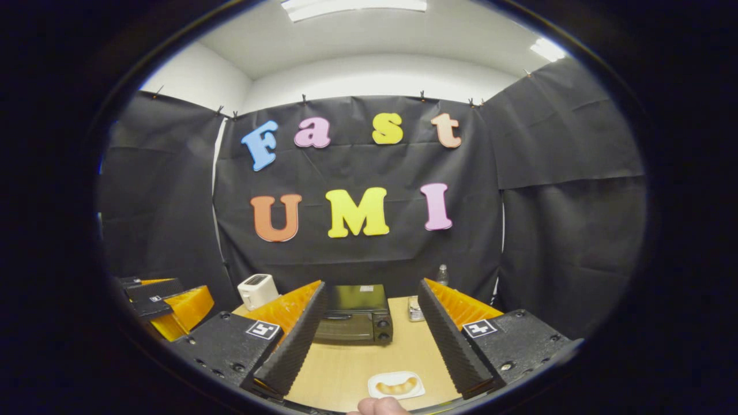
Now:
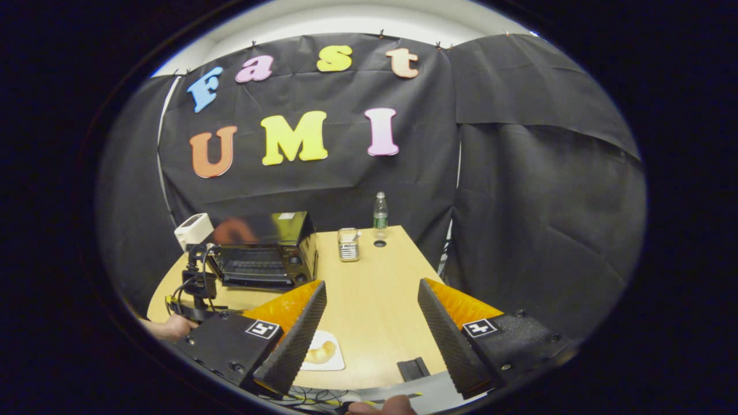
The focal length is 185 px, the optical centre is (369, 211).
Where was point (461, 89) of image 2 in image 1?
[498, 153]
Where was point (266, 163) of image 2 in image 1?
[332, 236]
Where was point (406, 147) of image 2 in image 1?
[458, 219]
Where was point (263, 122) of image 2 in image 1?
[327, 195]
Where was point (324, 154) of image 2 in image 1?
[386, 230]
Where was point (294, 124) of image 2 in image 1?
[358, 200]
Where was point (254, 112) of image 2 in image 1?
[318, 182]
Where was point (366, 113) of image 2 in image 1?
[422, 189]
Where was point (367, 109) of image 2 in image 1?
[422, 185]
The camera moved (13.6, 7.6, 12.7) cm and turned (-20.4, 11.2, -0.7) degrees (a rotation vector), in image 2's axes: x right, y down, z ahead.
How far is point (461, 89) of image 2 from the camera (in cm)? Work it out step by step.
In image 1: (498, 153)
Lens distortion: too large to triangulate
Estimated depth: about 79.3 cm
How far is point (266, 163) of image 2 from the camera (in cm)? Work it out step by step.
In image 1: (332, 236)
Lens distortion: too large to triangulate
Estimated depth: about 85.7 cm
